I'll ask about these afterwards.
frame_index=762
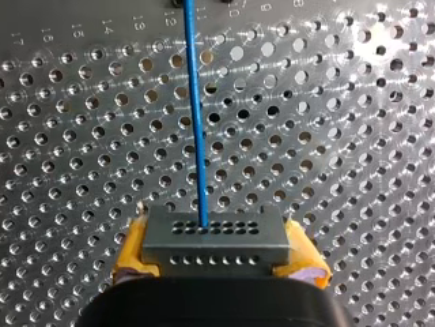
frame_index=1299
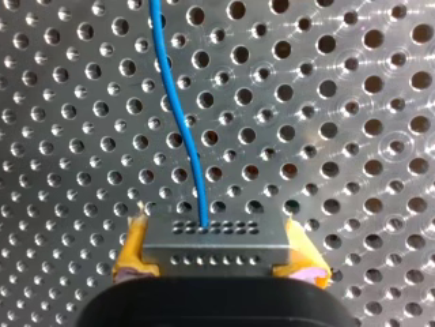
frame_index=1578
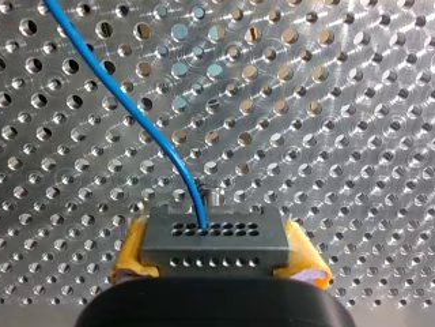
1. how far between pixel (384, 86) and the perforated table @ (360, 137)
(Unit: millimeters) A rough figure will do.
32 mm.
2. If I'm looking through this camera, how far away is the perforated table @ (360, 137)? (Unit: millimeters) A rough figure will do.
255 mm.
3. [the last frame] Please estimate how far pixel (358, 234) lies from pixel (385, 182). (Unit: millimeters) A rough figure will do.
42 mm.
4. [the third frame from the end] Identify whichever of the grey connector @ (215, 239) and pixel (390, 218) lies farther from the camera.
Pixel (390, 218).
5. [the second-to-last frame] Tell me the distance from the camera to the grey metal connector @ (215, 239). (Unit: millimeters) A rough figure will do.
113 mm.
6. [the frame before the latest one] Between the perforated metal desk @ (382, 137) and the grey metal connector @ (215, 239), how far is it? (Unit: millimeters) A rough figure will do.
120 mm.
